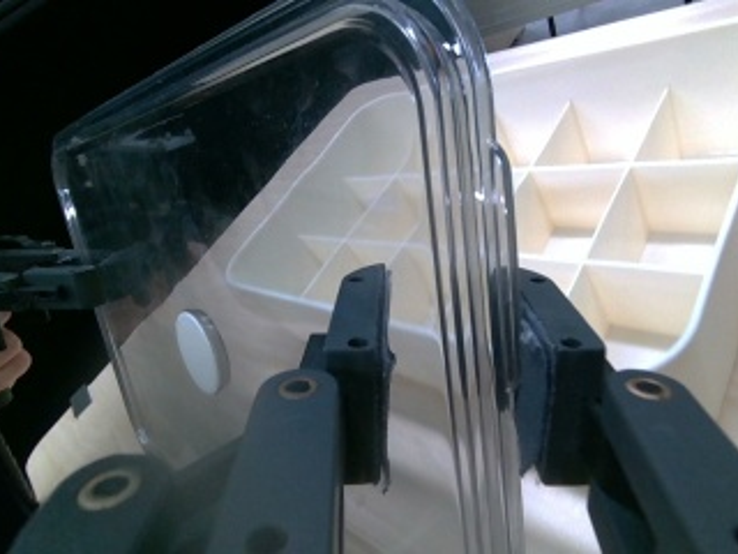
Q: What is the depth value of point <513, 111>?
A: approx. 13 inches
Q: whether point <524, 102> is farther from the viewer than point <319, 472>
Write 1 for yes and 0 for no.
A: 1
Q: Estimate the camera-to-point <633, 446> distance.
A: approx. 2 inches
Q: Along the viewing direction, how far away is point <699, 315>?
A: approx. 6 inches
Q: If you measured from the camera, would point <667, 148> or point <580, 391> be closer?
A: point <580, 391>
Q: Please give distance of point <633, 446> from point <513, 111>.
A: approx. 12 inches
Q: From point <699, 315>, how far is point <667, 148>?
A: approx. 7 inches
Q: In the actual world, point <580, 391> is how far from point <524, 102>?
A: approx. 12 inches
